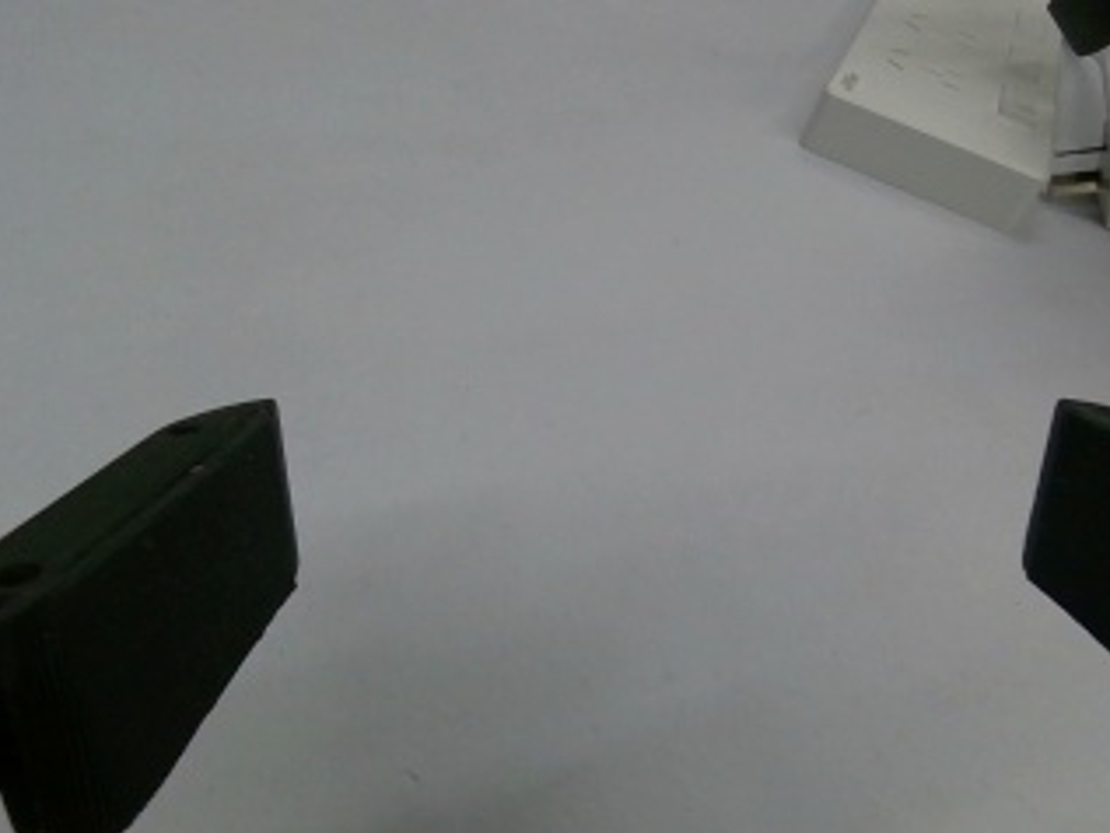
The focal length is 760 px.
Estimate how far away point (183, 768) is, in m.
0.131
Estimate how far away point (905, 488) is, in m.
0.200
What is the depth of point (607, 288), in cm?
22.3
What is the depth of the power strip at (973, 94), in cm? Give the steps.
Real size ≈ 8.0 cm
Edges: (857, 46), (1051, 127)
Apparent size = sqrt((1051 - 857)^2 + (127 - 46)^2) = 210 px
Distance = focal length * real size / apparent size = 760 * 8.0 / 210 = 29.0 cm
